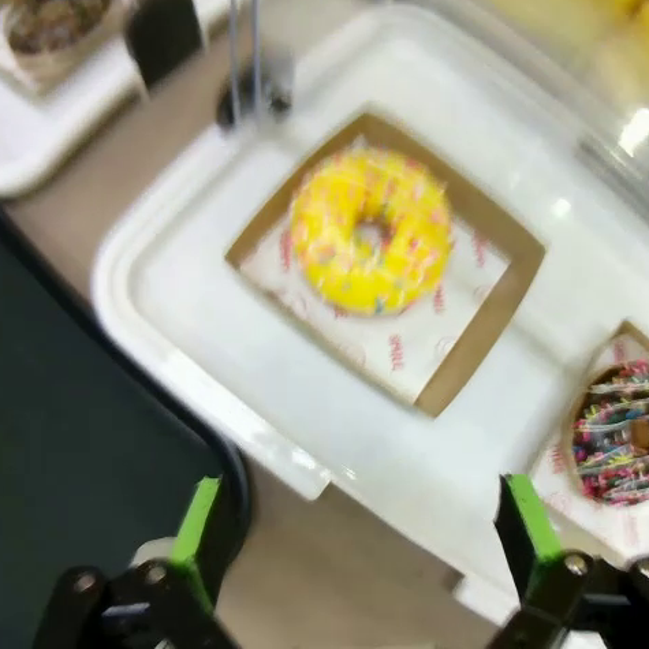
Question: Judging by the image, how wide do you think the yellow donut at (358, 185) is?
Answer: approx. 0.087 metres

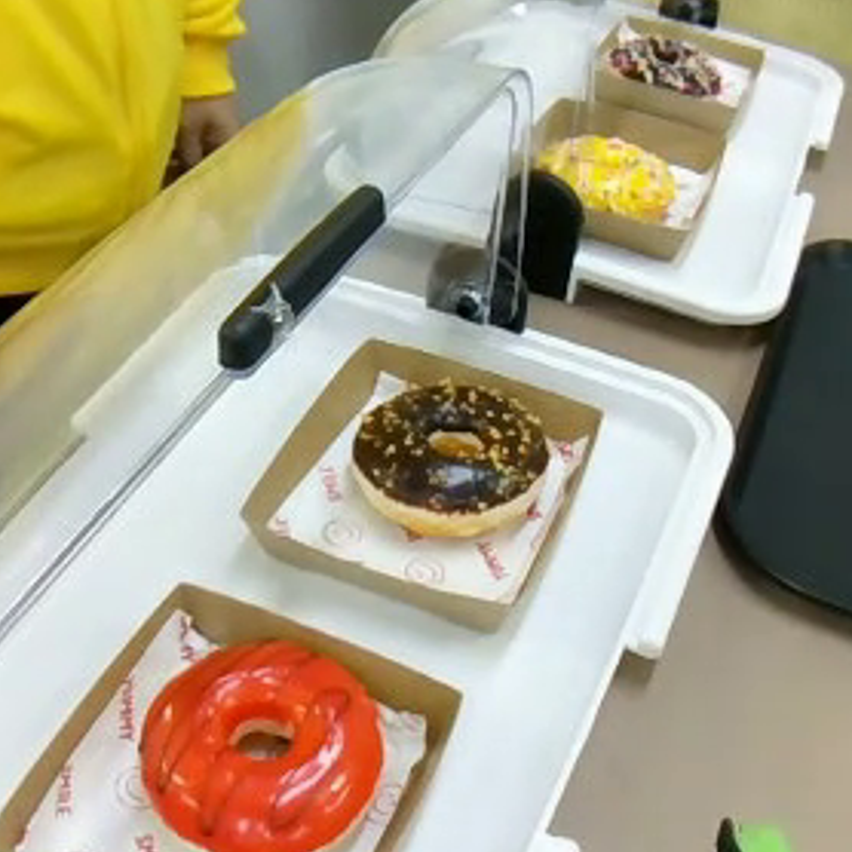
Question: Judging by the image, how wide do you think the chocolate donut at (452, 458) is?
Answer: approx. 0.092 metres

